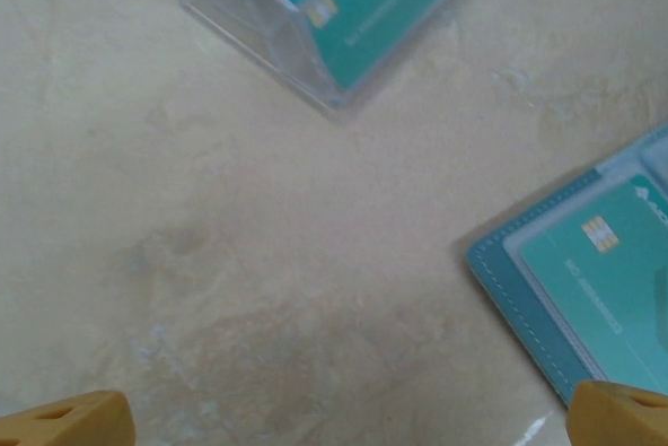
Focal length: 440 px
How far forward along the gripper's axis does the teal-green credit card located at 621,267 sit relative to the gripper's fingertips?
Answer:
58 mm
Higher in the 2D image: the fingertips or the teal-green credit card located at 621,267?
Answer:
the teal-green credit card located at 621,267
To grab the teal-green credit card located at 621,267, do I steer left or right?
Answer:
right
